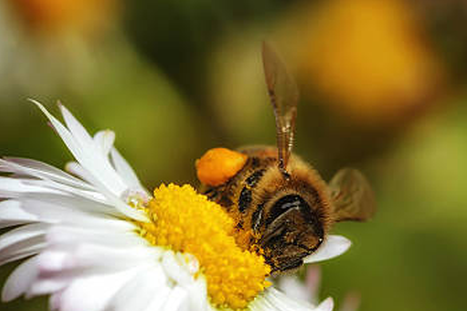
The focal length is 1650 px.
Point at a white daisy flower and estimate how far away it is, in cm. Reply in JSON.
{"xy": [167, 306], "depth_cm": 7.1}
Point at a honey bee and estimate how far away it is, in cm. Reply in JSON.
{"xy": [281, 184], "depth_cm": 8.6}
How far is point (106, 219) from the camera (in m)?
0.073
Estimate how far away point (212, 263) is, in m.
0.076
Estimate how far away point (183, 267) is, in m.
0.074
